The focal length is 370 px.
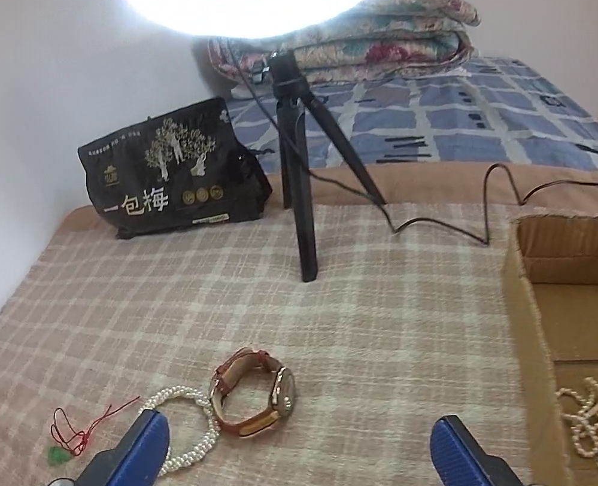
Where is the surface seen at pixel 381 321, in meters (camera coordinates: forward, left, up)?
(0.268, -0.062, -0.058)

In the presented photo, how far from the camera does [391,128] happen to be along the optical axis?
0.629 m

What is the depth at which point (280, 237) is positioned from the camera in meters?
0.388

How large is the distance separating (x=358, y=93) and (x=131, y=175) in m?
0.629

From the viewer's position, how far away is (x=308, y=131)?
0.682 m

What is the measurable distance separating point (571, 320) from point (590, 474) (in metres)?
0.119

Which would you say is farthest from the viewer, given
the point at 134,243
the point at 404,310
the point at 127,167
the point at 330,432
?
the point at 134,243

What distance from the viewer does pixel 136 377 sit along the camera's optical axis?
0.274m

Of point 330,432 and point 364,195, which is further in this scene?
point 364,195

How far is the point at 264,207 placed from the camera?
44.8cm

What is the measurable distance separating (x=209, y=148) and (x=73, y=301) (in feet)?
0.816

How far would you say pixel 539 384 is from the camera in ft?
0.501

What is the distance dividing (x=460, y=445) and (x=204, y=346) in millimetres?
243

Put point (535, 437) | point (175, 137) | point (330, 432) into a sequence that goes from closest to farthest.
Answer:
point (535, 437)
point (330, 432)
point (175, 137)

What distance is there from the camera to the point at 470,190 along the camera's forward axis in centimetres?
38.6

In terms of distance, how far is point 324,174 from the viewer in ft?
1.577

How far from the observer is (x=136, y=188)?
0.437m

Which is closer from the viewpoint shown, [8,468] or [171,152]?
[8,468]

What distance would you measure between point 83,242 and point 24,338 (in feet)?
0.641

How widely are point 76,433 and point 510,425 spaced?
0.325 metres

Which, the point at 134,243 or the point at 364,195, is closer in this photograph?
the point at 364,195

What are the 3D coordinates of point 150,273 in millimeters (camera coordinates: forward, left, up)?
(397, 169, -30)

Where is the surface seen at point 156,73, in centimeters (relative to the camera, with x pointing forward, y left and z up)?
(83.3, 35.7, 45.3)
